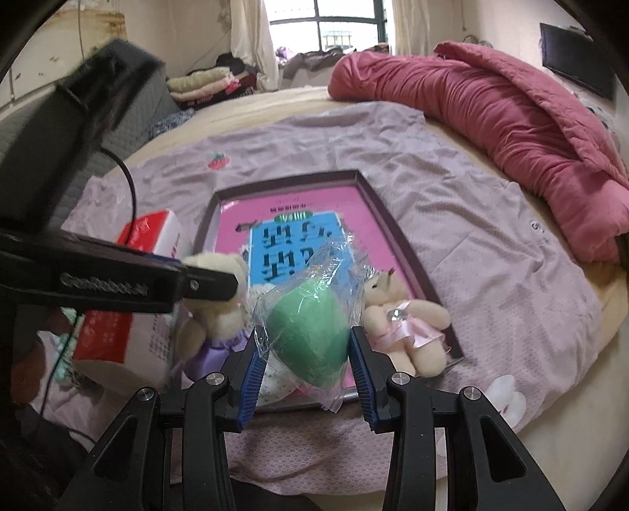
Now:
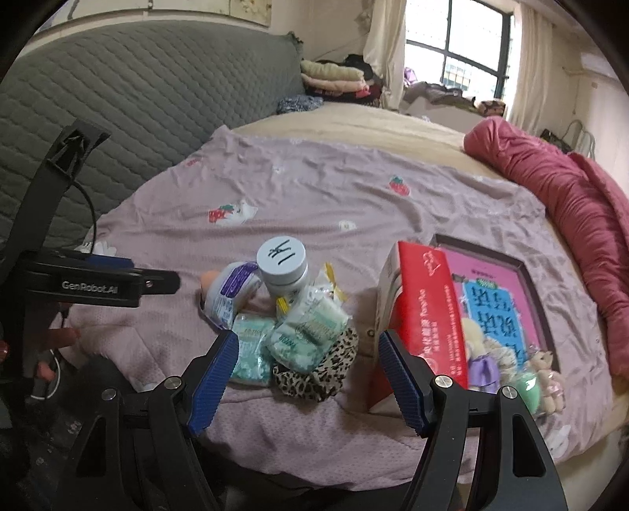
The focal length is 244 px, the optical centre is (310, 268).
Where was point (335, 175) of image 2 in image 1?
[161, 181]
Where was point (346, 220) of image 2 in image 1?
hidden
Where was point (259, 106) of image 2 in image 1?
[128, 142]
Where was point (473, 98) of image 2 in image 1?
[354, 51]
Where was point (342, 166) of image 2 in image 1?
[169, 169]
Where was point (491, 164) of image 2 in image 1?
[360, 98]
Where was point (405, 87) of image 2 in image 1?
[281, 65]
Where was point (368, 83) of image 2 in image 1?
[239, 76]
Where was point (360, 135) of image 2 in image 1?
[210, 130]
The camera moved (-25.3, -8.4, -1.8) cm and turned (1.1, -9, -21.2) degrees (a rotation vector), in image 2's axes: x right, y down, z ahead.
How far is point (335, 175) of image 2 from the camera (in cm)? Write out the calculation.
In image 1: (161, 181)
Lens distortion: too large to triangulate
Depth ≈ 56.0 cm
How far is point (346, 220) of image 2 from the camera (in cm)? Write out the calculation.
In image 1: hidden, so can't triangulate
Depth ≈ 44.0 cm
